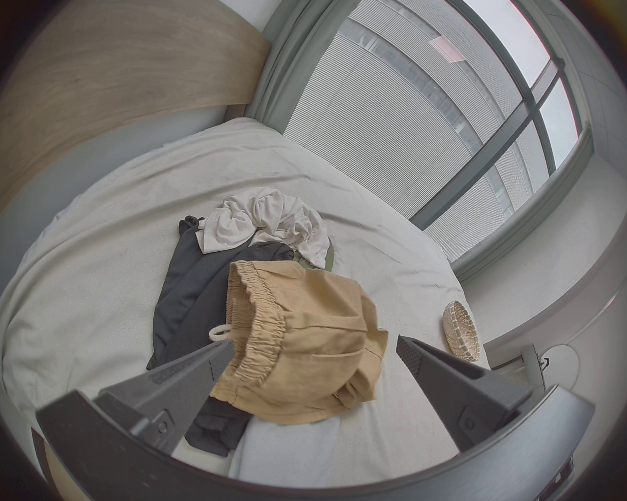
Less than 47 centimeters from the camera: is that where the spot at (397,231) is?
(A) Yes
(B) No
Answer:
(B) No
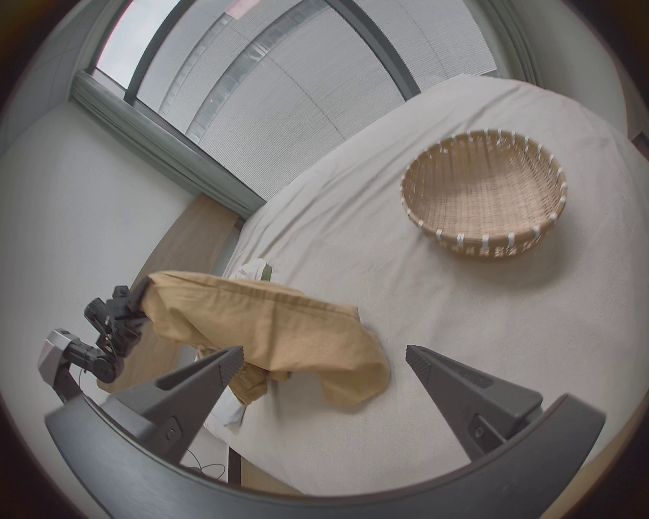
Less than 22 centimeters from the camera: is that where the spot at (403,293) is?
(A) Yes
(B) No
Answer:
(B) No
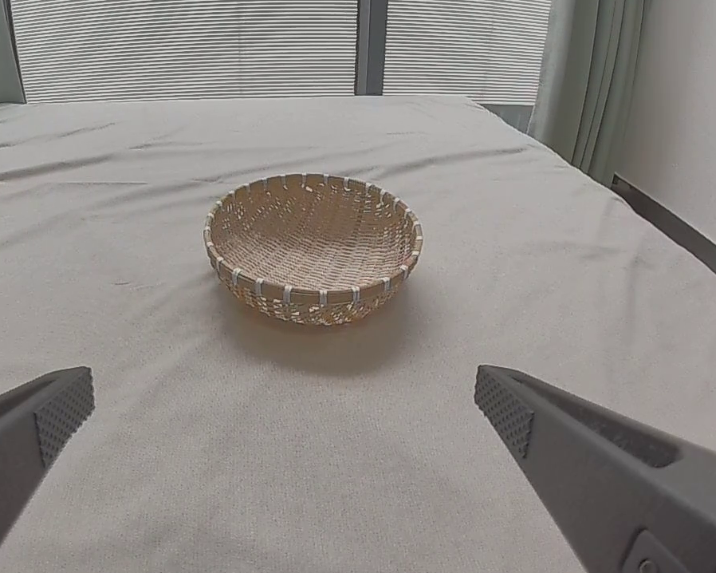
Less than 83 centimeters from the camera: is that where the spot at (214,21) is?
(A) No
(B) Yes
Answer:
(A) No
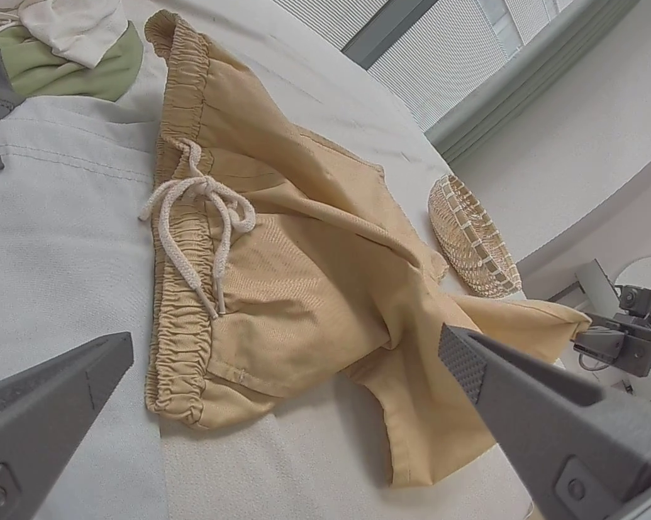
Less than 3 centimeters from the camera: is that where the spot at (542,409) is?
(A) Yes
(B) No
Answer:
(B) No
